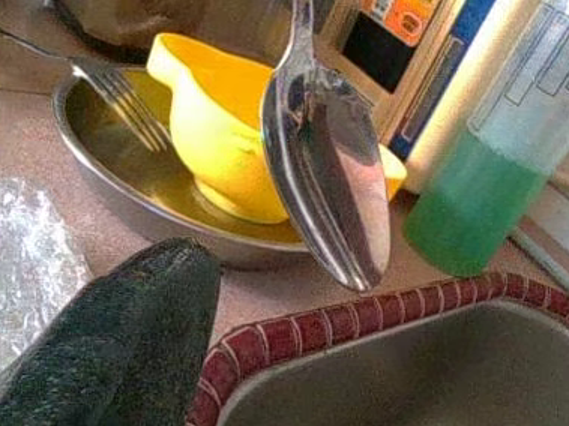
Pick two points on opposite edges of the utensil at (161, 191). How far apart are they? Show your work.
Physical size ≈ 11.1 cm
Edge pixels: (56, 119), (272, 268)
Size in the image = √((272 − 56)² + (268 − 119)²) = 262 px
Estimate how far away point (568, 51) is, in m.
0.309
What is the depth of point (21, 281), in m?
0.195
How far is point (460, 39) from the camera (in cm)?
35.6
